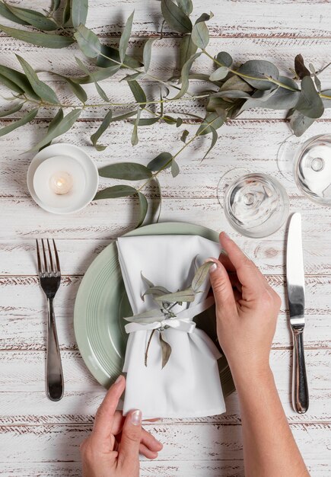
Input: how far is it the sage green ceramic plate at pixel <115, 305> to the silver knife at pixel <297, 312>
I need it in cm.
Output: Around 21.4 cm.
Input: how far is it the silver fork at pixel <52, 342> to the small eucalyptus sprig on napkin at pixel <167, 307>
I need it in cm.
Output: Around 14.6 cm.
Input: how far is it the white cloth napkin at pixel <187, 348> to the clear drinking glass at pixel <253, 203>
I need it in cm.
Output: Around 18.4 cm.
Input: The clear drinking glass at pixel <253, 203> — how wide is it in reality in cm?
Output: Around 7.4 cm.
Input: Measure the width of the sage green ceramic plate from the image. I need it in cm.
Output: Around 20.0 cm.
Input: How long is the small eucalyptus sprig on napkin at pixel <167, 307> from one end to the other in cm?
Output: Around 13.3 cm.
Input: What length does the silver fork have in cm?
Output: Around 18.7 cm.
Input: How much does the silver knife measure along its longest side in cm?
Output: Around 23.4 cm.
